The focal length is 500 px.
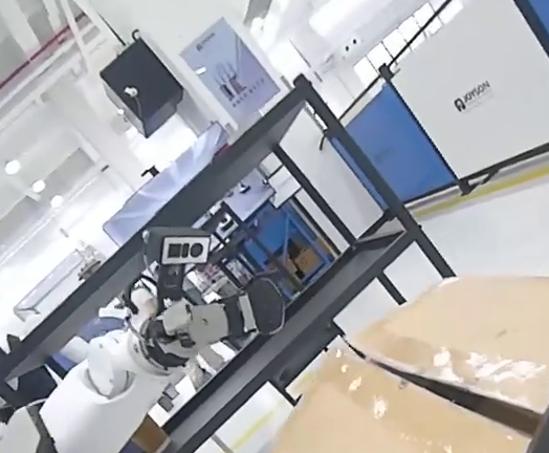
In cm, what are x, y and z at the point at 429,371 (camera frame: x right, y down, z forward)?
(9.8, 9.6, 31.4)

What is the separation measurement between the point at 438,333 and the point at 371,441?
4.76 inches

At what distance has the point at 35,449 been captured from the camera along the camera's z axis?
3.78 inches

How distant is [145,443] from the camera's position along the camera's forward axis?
101.2 centimetres

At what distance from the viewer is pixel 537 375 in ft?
0.784

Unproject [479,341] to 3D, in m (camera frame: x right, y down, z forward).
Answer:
(0.130, 0.076, 0.313)

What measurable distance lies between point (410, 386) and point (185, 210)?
824 millimetres

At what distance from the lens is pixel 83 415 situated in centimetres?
57.7

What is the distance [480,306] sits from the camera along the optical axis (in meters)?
0.366

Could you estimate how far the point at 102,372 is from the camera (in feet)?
1.916

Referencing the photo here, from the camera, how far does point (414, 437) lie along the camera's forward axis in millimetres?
241

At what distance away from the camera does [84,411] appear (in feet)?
1.894

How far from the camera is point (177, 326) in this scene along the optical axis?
0.531 metres

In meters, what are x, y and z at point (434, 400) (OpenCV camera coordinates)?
(0.082, 0.092, 0.249)
